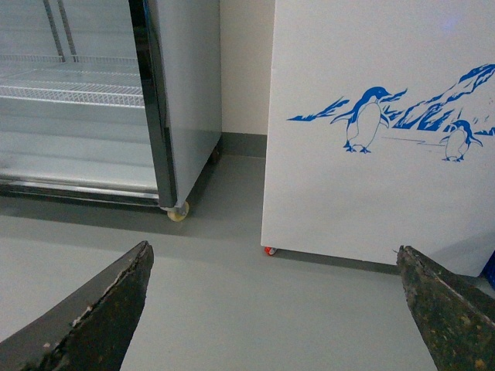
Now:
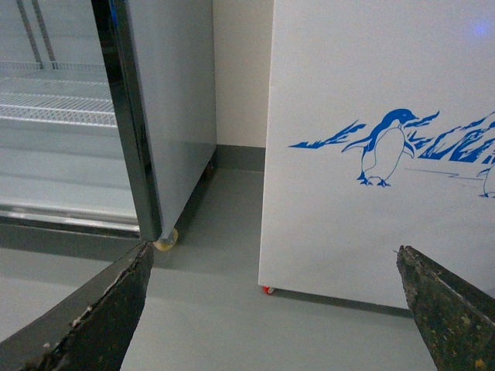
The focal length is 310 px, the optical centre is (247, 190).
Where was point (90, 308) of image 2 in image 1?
on the gripper
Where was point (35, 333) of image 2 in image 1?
on the gripper
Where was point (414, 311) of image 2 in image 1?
on the gripper
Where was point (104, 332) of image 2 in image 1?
on the gripper
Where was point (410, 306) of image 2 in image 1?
on the gripper
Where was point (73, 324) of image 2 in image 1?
on the gripper
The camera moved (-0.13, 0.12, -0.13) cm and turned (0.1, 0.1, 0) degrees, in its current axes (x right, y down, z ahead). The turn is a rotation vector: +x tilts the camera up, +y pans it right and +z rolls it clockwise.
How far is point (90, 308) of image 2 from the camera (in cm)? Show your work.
Same point in image 1: it moves with the camera, so can't triangulate
Depth by eye ~ 6.8 cm
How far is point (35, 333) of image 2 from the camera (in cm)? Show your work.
Same point in image 1: it moves with the camera, so can't triangulate
Depth by eye ~ 6.2 cm
